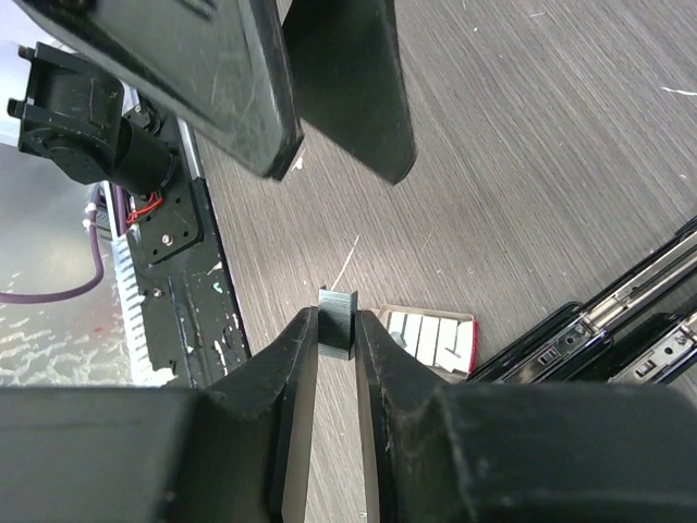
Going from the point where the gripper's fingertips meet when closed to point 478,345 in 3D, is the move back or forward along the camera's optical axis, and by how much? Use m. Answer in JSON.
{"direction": "forward", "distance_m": 0.152}

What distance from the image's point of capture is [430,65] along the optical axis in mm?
365

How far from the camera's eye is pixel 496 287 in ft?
1.003

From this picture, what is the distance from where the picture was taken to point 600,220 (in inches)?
11.40

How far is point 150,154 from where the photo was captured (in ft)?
1.349

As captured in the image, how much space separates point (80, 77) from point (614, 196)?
16.13 inches

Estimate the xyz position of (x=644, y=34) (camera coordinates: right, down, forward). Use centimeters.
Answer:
(21.7, -16.7, 30.5)

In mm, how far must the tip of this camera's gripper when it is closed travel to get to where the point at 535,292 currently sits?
199

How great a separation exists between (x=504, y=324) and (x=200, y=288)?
271mm

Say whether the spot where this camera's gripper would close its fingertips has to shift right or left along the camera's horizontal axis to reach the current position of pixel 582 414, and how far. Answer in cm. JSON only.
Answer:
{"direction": "right", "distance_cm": 2.1}

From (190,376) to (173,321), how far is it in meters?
0.056

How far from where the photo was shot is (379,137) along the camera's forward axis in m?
0.143

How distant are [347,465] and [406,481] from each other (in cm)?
28.7

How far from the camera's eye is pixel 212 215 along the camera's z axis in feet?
1.402

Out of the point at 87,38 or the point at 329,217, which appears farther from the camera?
the point at 329,217

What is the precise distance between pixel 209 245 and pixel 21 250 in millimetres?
291

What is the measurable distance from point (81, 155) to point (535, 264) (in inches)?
14.22

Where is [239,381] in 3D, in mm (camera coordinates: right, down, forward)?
(-20, 23, 83)

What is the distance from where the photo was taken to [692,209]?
270 mm

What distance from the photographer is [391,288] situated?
0.336m

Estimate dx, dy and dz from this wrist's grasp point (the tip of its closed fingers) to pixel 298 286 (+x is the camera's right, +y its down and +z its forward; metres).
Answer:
(-0.035, -0.001, 0.218)

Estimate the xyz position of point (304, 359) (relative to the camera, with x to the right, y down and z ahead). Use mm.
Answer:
(-9, 22, 104)

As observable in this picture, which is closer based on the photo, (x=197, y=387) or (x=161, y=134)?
(x=197, y=387)

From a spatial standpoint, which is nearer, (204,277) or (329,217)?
(329,217)

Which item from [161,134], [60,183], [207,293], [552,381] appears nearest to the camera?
[552,381]

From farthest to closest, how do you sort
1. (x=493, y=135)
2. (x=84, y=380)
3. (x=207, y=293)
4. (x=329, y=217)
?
(x=84, y=380) → (x=207, y=293) → (x=329, y=217) → (x=493, y=135)

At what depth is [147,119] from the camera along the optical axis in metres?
0.468
